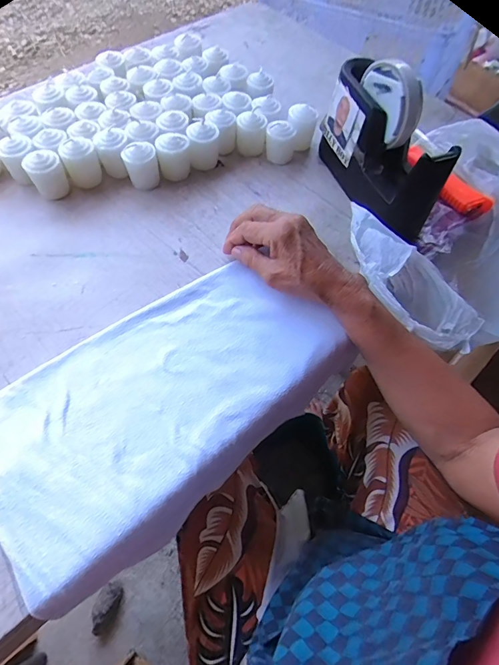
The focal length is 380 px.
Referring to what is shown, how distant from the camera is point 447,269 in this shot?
0.453 metres

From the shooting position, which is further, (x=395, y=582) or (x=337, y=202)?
(x=337, y=202)

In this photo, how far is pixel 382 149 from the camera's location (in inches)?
16.27

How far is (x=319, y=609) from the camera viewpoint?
275 mm

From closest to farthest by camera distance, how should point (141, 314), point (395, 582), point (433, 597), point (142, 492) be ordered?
point (433, 597) → point (395, 582) → point (142, 492) → point (141, 314)

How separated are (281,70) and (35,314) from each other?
56.3 cm

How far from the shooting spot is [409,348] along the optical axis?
1.160 ft

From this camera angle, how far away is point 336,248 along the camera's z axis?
1.417ft

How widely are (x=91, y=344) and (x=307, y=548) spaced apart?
12.62 inches

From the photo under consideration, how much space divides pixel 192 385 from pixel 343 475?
0.901ft

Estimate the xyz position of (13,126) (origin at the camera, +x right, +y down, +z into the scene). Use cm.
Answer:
(-27.5, -24.1, 43.8)

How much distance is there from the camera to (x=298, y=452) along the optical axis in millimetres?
784

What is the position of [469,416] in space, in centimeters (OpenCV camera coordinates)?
(20.1, 7.6, 34.3)

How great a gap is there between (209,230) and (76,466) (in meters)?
0.275

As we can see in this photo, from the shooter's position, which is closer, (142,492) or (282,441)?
(142,492)

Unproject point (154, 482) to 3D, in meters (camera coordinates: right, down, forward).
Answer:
(-0.077, 0.121, 0.302)

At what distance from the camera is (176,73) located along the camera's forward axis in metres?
0.518

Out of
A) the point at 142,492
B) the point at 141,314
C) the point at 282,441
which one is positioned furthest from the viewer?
the point at 282,441

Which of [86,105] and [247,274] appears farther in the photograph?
[86,105]

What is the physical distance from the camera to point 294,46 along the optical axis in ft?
2.216

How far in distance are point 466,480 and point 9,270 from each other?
492 millimetres

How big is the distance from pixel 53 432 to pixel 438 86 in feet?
4.144

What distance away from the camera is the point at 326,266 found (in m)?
0.344
